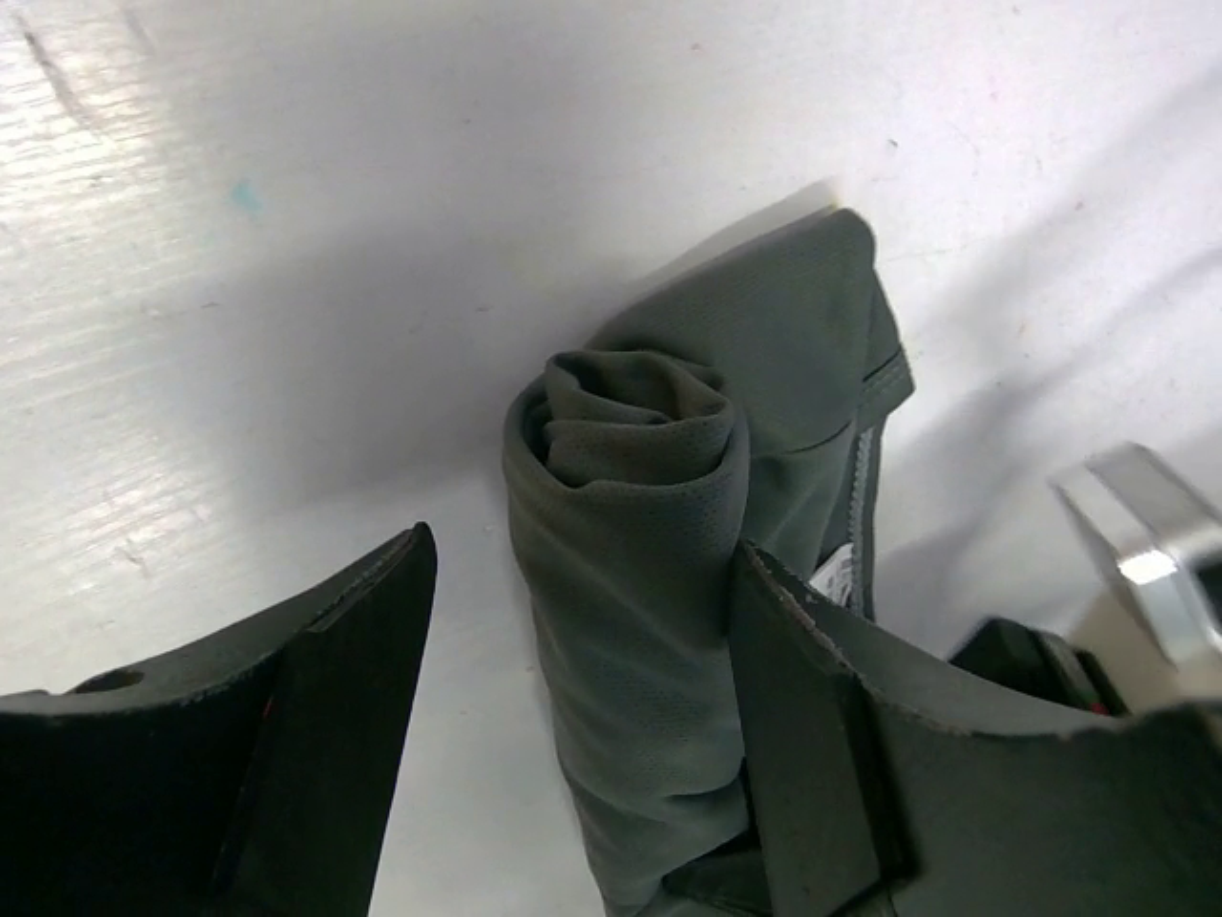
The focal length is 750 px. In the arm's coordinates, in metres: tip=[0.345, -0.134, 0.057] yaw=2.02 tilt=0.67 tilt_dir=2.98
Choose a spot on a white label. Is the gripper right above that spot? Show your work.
White label: at (833, 577)
Spot straight below the gripper: (578, 552)
Offset right in the image: about 0.107 m
Offset up in the image: about -0.050 m
Image right, in the arm's axes = (cos(yaw), sin(yaw)) = (cos(2.02), sin(2.02)) = (-0.434, 0.901)
Image up, in the arm's axes = (-sin(yaw), cos(yaw)) = (-0.901, -0.434)
Move = offset right * image right + offset up * image up = 0.107 * (-0.434, 0.901) + (-0.050) * (-0.901, -0.434) = (-0.001, 0.118) m
New position = tip + move = (0.345, -0.134) + (-0.001, 0.118) = (0.344, -0.016) m
Distance to move = sqrt((-0.001)^2 + 0.118^2) = 0.118 m
Lined up (within 0.02 m)? 0.118 >= 0.02, so no
